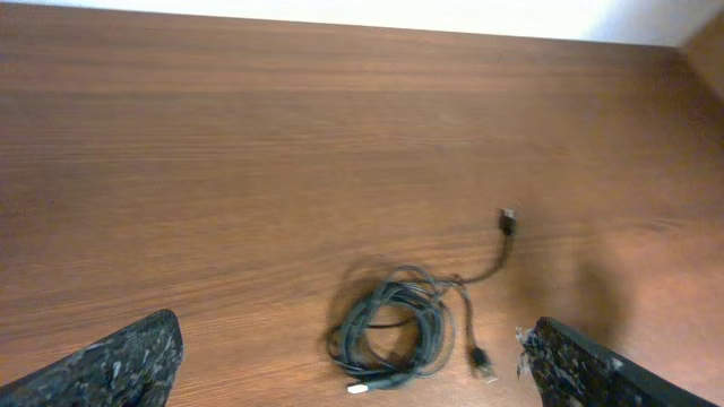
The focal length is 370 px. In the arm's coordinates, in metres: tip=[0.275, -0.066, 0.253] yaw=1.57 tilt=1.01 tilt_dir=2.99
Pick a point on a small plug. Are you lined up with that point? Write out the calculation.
Small plug: pixel (479, 356)
Going straight down, the gripper lands at: (287, 395)
Offset right in the image ≈ 0.189 m
Offset up in the image ≈ 0.039 m
Image right, in the arm's axes = (cos(yaw), sin(yaw)) = (cos(1.57), sin(1.57)) = (0.001, 1.000)
Image up, in the arm's axes = (-sin(yaw), cos(yaw)) = (-1.000, 0.001)
Move = offset right * image right + offset up * image up = 0.189 * (0.001, 1.000) + 0.039 * (-1.000, 0.001) = (-0.039, 0.189) m
Target = tip + move = (0.275, -0.066) + (-0.039, 0.189) = (0.236, 0.123) m
Distance to move = sqrt((-0.039)^2 + 0.189^2) = 0.193 m
Lined up (within 0.02 m)? 0.193 >= 0.02, so no
